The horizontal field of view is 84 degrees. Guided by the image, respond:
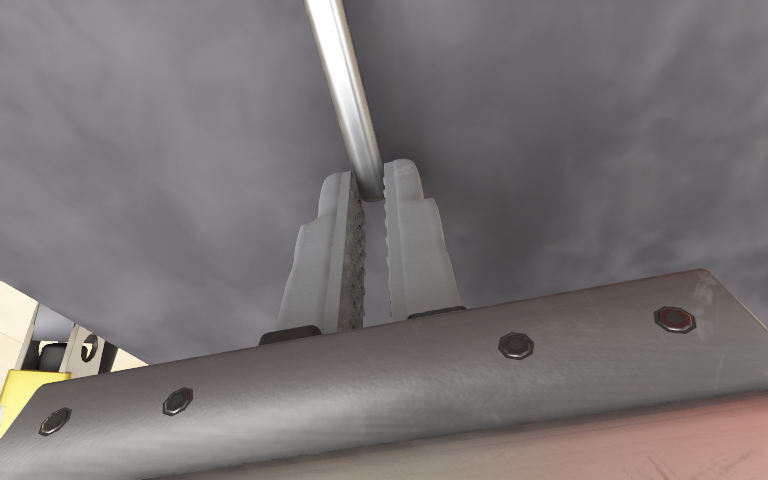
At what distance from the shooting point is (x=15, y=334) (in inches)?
50.07

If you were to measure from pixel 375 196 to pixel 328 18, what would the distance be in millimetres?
57

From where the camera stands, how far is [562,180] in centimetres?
17.4

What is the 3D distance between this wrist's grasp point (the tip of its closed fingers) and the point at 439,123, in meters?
0.036

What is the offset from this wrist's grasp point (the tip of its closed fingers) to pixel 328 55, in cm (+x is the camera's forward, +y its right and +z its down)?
(-3.0, -1.2, -3.5)

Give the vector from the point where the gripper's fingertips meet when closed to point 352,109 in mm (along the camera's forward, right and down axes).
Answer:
(-21, -6, -23)

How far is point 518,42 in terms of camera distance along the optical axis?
14.3 cm

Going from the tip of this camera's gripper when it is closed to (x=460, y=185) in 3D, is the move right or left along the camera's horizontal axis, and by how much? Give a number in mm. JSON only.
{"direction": "right", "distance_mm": 35}

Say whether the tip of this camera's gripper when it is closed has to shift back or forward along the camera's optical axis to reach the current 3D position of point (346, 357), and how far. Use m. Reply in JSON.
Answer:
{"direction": "back", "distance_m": 0.088}

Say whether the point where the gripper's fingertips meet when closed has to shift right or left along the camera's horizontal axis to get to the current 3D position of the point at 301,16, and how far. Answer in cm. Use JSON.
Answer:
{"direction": "left", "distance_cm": 2.3}

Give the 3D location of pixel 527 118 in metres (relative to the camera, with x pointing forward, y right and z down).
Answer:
(0.159, 0.053, -0.045)

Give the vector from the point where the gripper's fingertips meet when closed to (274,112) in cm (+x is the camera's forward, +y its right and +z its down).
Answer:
(0.3, -3.6, -2.9)

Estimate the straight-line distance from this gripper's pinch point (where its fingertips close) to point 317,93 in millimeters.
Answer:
40

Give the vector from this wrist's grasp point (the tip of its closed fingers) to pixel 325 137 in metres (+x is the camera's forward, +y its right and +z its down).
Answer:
(0.009, -0.019, -0.021)

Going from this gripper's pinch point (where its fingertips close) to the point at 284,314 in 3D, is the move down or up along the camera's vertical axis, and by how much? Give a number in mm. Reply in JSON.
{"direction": "down", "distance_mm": 34}

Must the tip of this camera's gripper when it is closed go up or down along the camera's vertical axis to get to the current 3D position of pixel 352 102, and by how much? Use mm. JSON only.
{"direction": "up", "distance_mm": 24}

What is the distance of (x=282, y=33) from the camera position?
0.140m

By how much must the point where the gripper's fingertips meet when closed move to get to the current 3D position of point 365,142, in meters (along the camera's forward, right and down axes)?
(-0.014, -0.003, -0.014)
